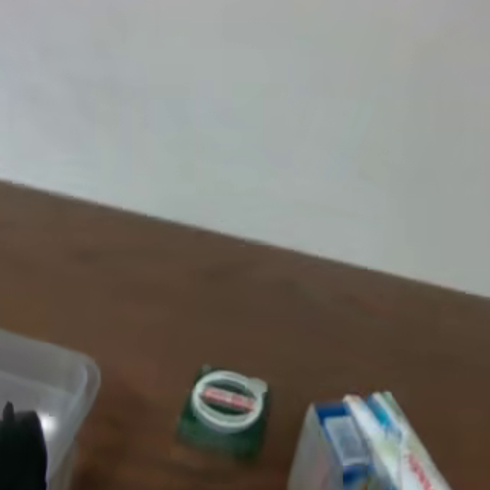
**Looking at the image, does the green packet sit to the right of the end effector? Yes or no?**
no

**What advance is still needed to bring the fingertips level with the green packet?**
23.9 cm

